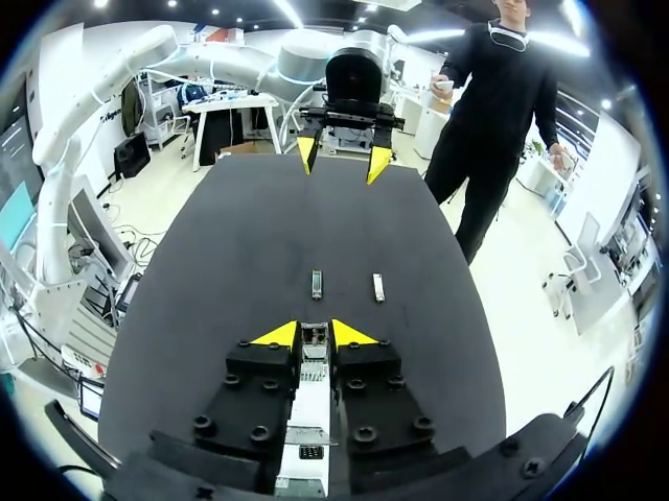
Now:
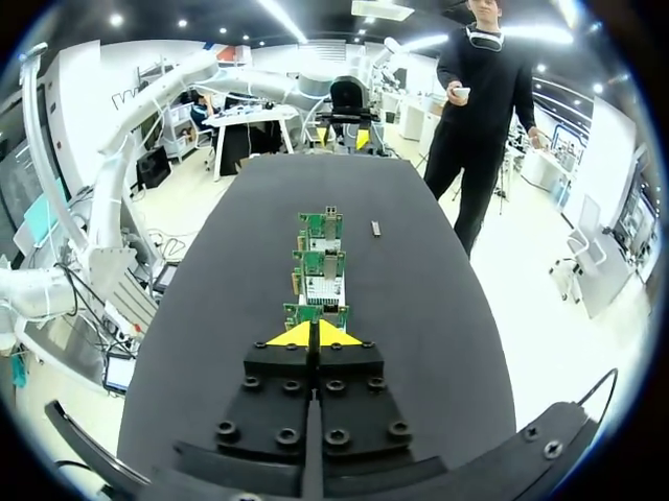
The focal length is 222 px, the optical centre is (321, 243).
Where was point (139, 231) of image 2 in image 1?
[108, 232]
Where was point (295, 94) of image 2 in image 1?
[273, 77]
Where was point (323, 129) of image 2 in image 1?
[303, 136]
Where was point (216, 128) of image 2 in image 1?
[197, 114]
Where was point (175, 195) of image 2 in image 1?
[152, 186]
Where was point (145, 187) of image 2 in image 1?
[123, 176]
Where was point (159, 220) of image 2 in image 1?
[133, 215]
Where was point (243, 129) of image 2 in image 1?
[225, 116]
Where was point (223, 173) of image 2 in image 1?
[202, 163]
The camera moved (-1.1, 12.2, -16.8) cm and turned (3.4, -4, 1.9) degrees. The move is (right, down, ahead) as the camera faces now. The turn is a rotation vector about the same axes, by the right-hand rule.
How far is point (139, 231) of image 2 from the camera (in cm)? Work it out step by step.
In image 1: (108, 232)
Lens distortion: too large to triangulate
Estimated depth ≈ 117.4 cm
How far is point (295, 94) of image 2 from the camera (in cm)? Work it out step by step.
In image 1: (273, 77)
Lens distortion: too large to triangulate
Estimated depth ≈ 54.4 cm
